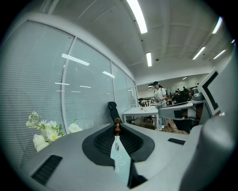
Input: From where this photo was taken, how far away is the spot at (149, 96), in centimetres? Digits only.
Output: 459.4
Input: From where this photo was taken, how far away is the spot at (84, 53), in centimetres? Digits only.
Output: 80.6
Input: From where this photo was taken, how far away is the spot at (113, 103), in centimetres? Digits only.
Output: 118.5
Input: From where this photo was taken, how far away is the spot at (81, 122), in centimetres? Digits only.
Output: 64.5
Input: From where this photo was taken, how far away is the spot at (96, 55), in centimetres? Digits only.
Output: 104.9
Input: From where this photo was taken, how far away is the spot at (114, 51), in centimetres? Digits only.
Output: 190.8
